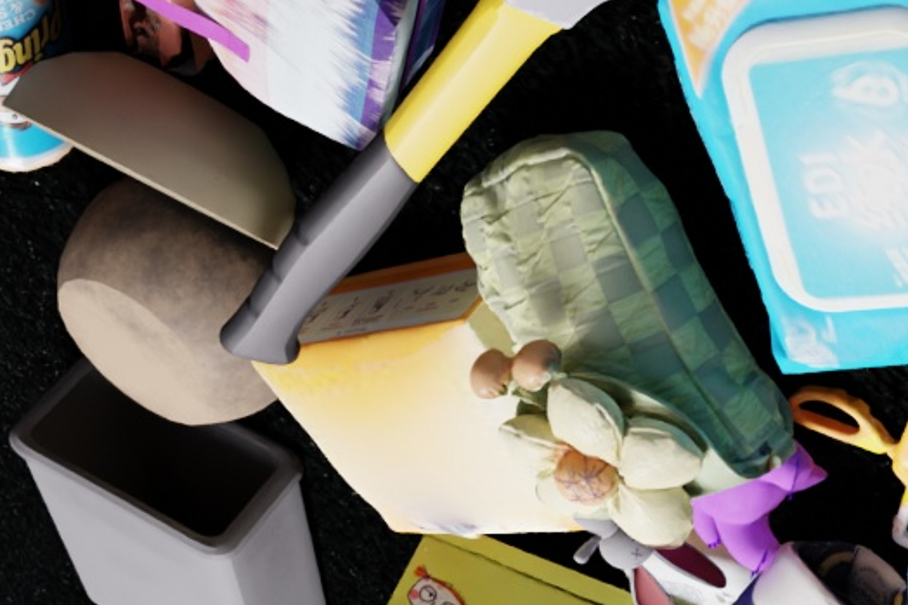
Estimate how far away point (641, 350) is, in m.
0.638
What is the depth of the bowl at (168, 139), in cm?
79.9
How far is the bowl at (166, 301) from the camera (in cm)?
95.0
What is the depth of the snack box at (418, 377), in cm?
84.8
